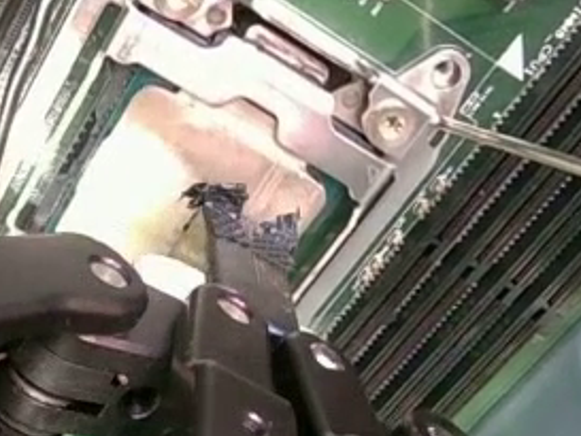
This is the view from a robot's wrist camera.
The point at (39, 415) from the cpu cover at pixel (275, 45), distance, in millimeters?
82
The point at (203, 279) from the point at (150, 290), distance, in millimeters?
17
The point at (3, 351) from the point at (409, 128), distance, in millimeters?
90
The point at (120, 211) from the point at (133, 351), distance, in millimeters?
58
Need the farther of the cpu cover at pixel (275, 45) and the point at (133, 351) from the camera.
cpu cover at pixel (275, 45)
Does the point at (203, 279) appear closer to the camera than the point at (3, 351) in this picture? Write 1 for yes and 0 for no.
0
